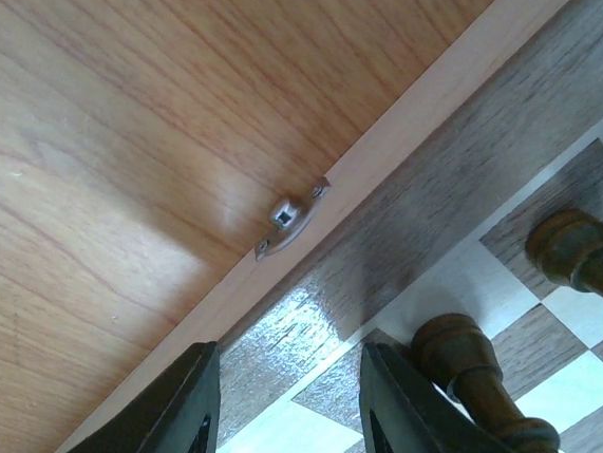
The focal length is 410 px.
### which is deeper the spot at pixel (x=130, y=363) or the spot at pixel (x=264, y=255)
the spot at pixel (x=130, y=363)

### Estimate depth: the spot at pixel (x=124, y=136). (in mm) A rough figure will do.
90 millimetres

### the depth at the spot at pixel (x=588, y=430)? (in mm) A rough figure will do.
141 millimetres

